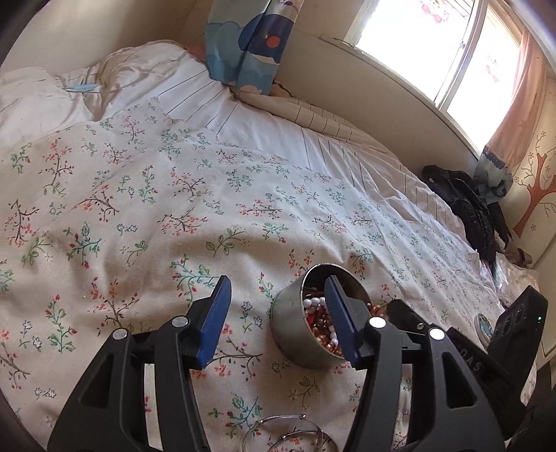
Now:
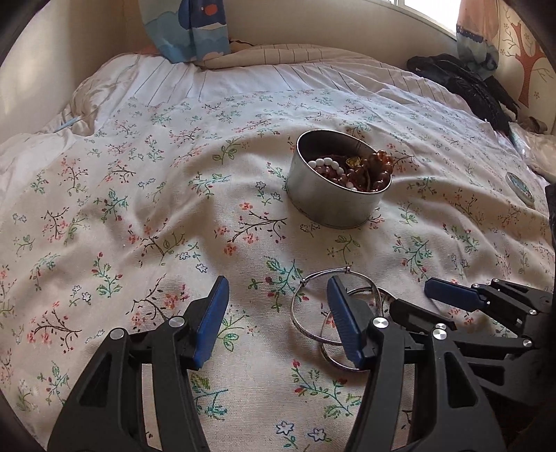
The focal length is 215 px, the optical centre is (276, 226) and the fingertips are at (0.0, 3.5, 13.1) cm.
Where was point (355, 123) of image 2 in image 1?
[361, 250]
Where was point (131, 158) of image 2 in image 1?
[120, 190]
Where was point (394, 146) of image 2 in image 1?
[388, 288]
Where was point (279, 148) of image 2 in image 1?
[278, 259]
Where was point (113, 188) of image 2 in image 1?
[89, 223]
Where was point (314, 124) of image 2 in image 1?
[321, 235]
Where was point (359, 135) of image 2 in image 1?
[360, 266]
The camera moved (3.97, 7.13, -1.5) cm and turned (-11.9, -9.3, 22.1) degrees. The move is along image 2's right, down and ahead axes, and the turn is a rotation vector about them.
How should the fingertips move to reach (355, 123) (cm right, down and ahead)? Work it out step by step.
Match in image 1: (361, 250)
Lens distortion: too large to triangulate
Depth ≈ 26.7 cm
Right of the camera ≈ 11.3 cm
Down from the camera ≈ -14.7 cm
Offset = (right, down, depth) − fingertips = (11.3, -14.7, 26.7) − (0.0, 3.5, 13.1) = (11.3, -18.2, 13.6) cm
Would the fingertips close on that exact spot? no
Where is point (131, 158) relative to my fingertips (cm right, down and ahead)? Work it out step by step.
Match in image 1: (120, 190)
Lens distortion: too large to triangulate
Depth ≈ 22.8 cm
Right of the camera ≈ -19.3 cm
Down from the camera ≈ -9.1 cm
Offset = (right, down, depth) − fingertips = (-19.3, -9.1, 22.8) − (0.0, 3.5, 13.1) = (-19.3, -12.6, 9.7) cm
Would the fingertips close on that exact spot? no
